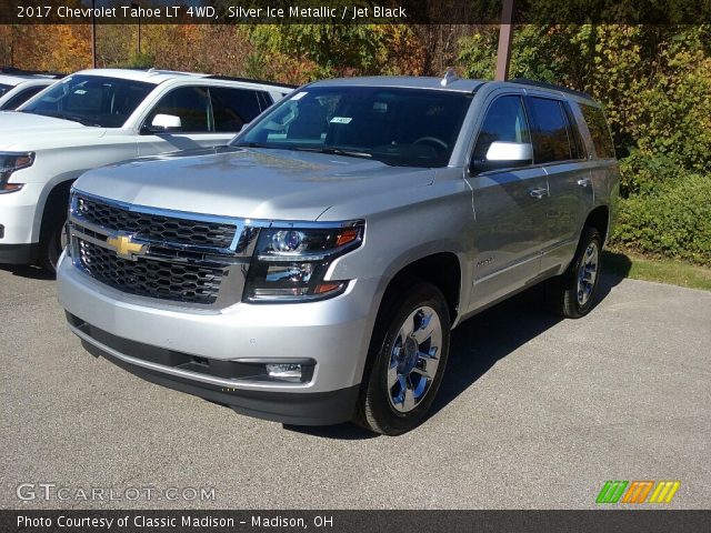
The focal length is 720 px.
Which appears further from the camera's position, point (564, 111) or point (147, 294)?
point (564, 111)

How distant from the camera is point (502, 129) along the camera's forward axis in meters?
4.73

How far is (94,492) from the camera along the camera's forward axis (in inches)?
124

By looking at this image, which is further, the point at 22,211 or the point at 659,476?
the point at 22,211

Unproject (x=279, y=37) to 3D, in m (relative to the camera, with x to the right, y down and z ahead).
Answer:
(-1.33, -4.01, 12.55)

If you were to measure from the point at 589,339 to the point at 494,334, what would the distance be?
775 mm

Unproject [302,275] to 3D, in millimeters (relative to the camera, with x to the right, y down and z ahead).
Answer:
(-232, 42, 3164)

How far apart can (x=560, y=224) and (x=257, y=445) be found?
2.95m

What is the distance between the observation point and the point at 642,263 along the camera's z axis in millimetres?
8953

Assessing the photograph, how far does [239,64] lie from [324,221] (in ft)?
67.1

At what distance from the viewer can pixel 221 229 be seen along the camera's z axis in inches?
124

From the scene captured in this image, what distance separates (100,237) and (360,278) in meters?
1.36

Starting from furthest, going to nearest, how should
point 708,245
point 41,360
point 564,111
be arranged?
1. point 708,245
2. point 564,111
3. point 41,360

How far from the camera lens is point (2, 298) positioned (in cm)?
580

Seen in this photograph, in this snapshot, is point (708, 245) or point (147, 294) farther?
point (708, 245)

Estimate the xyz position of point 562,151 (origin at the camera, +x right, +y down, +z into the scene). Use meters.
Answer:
(1.62, -0.90, 5.61)

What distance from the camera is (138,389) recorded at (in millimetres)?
4219

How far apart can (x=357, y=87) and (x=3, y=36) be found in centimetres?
2797

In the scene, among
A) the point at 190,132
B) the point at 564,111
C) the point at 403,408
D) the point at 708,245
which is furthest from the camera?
the point at 708,245

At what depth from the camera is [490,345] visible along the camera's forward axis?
5.50m

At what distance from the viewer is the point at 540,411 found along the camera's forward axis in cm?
434

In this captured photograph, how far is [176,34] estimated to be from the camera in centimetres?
2733

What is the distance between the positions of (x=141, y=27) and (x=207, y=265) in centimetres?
2891
